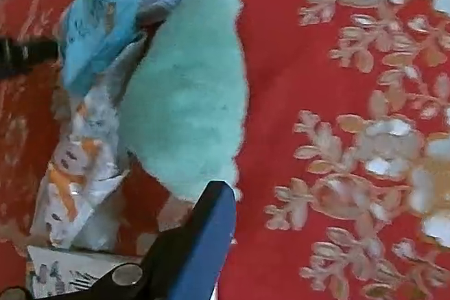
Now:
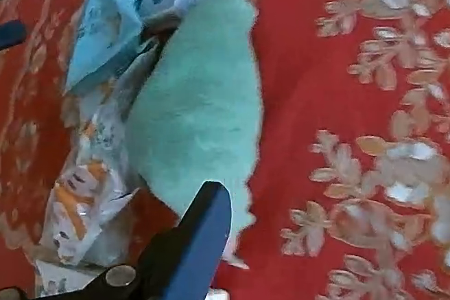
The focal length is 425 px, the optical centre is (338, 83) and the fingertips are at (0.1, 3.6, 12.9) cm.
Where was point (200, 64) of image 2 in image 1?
[188, 52]
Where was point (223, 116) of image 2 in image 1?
[211, 97]
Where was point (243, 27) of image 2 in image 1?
[229, 18]
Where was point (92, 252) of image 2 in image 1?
[83, 235]
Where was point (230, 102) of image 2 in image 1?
[217, 85]
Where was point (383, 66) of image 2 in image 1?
[361, 50]
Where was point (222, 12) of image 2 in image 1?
[209, 4]
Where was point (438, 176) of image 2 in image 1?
[415, 151]
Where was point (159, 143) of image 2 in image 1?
[150, 123]
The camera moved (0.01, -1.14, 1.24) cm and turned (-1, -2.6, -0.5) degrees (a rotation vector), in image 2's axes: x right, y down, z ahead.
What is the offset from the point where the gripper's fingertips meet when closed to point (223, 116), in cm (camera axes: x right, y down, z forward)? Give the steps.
Same point in image 1: (211, 97)
Lens distortion: small
With the camera's turn undone = (211, 97) rotated by (1, 2.6, 0.5) degrees = (232, 88)
Disparity in y = 88 - 116 = -28 px
Pixels from centre = 88 - 83 = 5 px
Depth = (focal length * move down - pixels from centre * move ahead) / disparity = (425 * (-1.14) - 5 * 1.24) / (-28) = (-484.5 - 6.2) / (-28) = -490.7 / (-28) = 17.5 cm
Right of the camera: about -4.9 cm
Down from the camera: about 1.4 cm
Offset = (right, down, depth) - fingertips = (-4.9, 1.4, 17.5) - (0.1, 3.6, 12.9) = (-5.0, -2.2, 4.6) cm
If I closed now, would that point be between the fingertips? no
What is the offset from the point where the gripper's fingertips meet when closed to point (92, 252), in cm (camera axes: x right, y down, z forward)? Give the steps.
Same point in image 1: (83, 235)
Lens distortion: too large to triangulate
Depth: about 18.2 cm
Right of the camera: about -12.8 cm
Down from the camera: about 8.9 cm
Offset = (right, down, depth) - fingertips = (-12.8, 8.9, 18.2) - (0.1, 3.6, 12.9) = (-12.9, 5.3, 5.3) cm
If I closed now, would that point be between the fingertips? no
